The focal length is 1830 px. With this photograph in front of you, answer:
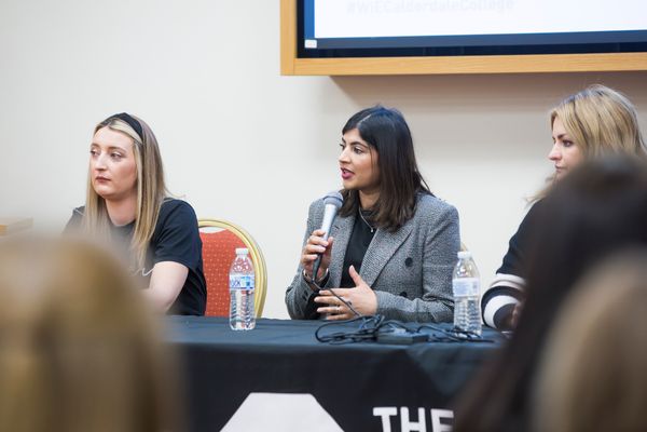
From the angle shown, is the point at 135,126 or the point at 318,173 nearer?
the point at 135,126

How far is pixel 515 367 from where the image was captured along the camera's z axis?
181cm

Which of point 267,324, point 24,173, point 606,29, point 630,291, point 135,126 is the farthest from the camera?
point 24,173

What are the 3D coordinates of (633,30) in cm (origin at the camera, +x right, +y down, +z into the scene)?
(121, -72, 712)

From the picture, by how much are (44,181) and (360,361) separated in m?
4.56

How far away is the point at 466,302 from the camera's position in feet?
15.8

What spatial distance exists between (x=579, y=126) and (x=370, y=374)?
4.68 feet

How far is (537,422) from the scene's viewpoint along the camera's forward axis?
57.6 inches

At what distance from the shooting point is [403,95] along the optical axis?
777cm

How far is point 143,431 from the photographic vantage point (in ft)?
4.57

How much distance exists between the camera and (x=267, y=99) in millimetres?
8000

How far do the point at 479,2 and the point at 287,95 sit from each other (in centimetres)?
108

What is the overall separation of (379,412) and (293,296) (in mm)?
1613

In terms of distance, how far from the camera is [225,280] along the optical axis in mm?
6316

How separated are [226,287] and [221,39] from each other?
6.69 ft

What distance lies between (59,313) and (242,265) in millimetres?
4275

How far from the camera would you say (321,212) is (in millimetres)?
6052

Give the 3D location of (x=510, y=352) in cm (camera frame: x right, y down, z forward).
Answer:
(19, 14, 184)

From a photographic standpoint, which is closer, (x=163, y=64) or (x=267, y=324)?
(x=267, y=324)

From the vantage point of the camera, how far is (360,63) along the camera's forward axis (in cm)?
745

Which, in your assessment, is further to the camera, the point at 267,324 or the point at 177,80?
the point at 177,80

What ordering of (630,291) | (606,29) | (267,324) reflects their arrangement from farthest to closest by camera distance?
1. (606,29)
2. (267,324)
3. (630,291)

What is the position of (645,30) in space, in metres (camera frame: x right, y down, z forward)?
(1.25, -0.72, 7.11)
